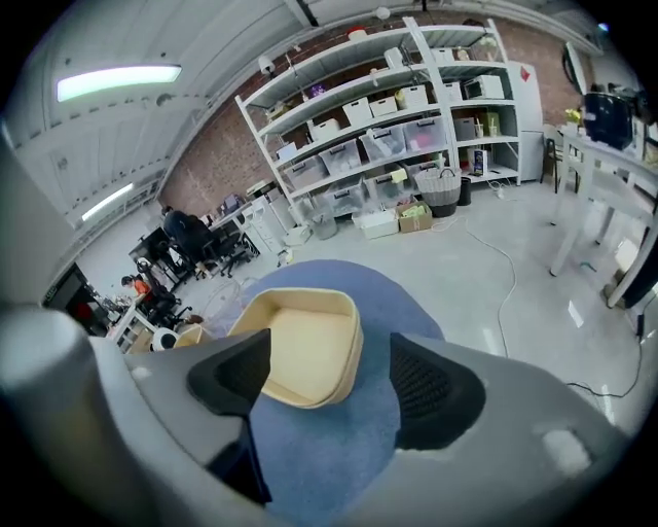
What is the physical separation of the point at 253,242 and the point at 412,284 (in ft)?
7.036

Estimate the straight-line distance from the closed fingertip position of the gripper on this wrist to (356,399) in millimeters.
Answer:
94

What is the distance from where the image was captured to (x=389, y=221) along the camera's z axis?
1338mm

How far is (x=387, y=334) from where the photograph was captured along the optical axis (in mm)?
162

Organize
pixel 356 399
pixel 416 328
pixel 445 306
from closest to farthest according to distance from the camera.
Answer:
pixel 356 399
pixel 416 328
pixel 445 306

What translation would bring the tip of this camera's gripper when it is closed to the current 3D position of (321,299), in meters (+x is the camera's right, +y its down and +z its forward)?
(-0.002, -0.001, 0.088)

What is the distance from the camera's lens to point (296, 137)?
1829 millimetres

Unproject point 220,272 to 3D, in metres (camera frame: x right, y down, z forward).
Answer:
(-1.864, 0.246, 2.367)

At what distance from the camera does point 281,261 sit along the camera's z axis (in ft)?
6.045

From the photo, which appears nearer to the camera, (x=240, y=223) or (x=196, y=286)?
(x=240, y=223)

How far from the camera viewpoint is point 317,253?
5.494 ft

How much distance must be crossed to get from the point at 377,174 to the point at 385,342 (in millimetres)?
2050

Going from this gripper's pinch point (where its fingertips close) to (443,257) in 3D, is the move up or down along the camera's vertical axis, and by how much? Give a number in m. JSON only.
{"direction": "up", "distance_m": 0.054}

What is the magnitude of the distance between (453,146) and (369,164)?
0.901 meters

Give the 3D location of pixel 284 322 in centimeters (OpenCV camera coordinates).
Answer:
(-6.8, 10.0, 22.5)

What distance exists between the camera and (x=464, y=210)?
1.193 m

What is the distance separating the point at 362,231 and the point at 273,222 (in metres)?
1.259

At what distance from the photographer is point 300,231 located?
2.005 metres

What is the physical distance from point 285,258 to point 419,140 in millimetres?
1929

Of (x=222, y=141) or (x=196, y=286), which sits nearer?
(x=222, y=141)

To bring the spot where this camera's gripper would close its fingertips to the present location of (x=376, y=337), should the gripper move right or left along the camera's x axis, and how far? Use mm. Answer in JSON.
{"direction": "right", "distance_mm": 63}

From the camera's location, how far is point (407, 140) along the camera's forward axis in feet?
3.807

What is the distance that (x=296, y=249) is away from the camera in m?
1.937

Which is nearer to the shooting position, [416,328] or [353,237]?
[416,328]

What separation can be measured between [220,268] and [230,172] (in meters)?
1.816

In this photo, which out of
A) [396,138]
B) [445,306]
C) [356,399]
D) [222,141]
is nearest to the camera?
[356,399]

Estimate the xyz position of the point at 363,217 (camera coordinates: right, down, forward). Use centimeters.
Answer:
(36.4, -42.1, 156.9)
